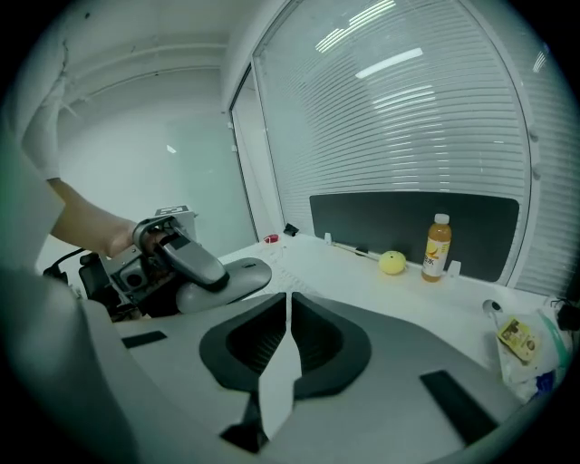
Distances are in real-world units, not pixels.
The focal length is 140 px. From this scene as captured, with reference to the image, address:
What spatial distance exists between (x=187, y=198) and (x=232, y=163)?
711 mm

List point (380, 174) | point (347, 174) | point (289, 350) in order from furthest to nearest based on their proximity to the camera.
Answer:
point (347, 174) > point (380, 174) > point (289, 350)

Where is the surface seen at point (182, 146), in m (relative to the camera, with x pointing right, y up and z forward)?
(-1.313, 1.016, 1.264)

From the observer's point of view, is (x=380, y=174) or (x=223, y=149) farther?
(x=223, y=149)

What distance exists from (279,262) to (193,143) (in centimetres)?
181.2

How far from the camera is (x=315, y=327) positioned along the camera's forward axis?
0.238 ft

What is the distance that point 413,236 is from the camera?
33.3 centimetres

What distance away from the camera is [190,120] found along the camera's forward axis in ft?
4.026

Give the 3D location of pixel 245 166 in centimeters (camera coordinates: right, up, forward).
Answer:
(-60.4, 84.8, 169.5)

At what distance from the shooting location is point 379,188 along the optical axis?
1.310 feet

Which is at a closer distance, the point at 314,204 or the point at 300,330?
the point at 300,330

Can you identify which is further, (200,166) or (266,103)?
(200,166)

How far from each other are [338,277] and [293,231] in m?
0.484

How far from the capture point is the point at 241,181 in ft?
5.447

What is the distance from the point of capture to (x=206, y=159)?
1.422 meters

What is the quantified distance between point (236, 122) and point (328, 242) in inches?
75.04

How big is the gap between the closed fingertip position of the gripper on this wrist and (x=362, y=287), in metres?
0.338

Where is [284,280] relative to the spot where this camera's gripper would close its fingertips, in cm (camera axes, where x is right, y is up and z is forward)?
(-1.2, -10.3, 30.0)

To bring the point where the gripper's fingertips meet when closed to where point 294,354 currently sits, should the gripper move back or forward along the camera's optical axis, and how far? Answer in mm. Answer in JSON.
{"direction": "forward", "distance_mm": 106}

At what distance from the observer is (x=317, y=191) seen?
0.644 m

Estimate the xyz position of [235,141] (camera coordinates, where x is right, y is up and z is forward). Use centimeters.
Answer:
(-71.1, 113.2, 152.6)

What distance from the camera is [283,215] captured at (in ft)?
3.280

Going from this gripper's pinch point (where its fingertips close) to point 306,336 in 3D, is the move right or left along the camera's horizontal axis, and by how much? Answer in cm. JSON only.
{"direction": "right", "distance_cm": 1.8}

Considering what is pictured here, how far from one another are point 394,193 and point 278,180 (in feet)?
2.362

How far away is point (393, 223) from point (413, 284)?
0.193 metres

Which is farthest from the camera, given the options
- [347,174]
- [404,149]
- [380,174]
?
[347,174]

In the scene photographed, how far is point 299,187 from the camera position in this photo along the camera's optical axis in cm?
74.7
